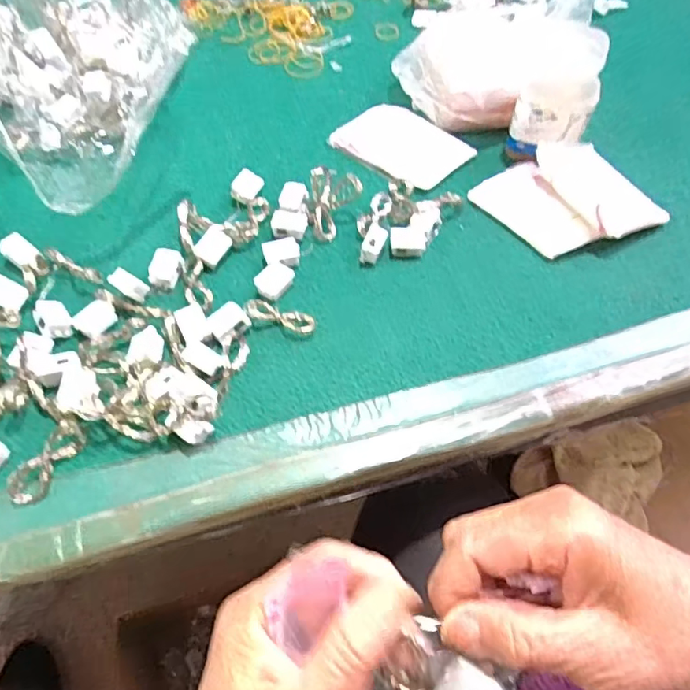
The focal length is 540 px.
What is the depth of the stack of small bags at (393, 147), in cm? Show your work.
Edges: (328, 138), (476, 154)
Physical size ≈ 14.1 cm
Size in the image = sqrt((476 - 328)^2 + (154 - 138)^2) = 149 px
Depth = focal length * physical size / size in the image = 540 * 14.1 / 149 = 51.1 cm
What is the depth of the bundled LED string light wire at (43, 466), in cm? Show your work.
Edges: (81, 426), (12, 502)
Physical size ≈ 6.5 cm
Size in the image = sqrt((81 - 12)^2 + (502 - 426)^2) = 103 px
Depth = focal length * physical size / size in the image = 540 * 6.5 / 103 = 34.1 cm
